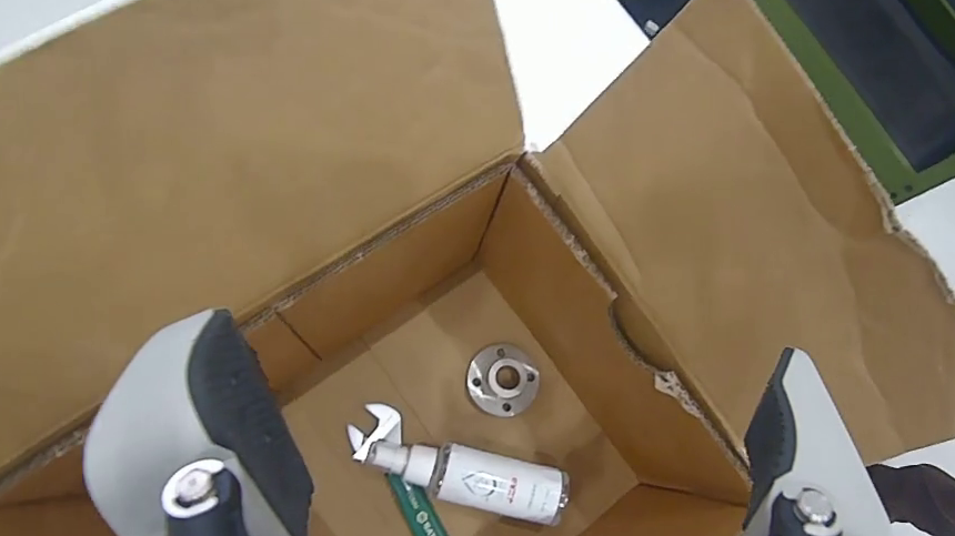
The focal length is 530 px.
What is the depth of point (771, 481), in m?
0.091
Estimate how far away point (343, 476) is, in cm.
31.7
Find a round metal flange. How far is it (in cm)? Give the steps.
Pixel: (503, 382)
Edges: (476, 355), (528, 406)
Size in pixels = √((528 - 476)² + (406 - 355)²) = 73 px
Real size ≈ 4.7 cm
Distance = focal length · real size / size in pixels = 530 · 4.7 / 73 = 34.1 cm
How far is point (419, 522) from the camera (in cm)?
31.0
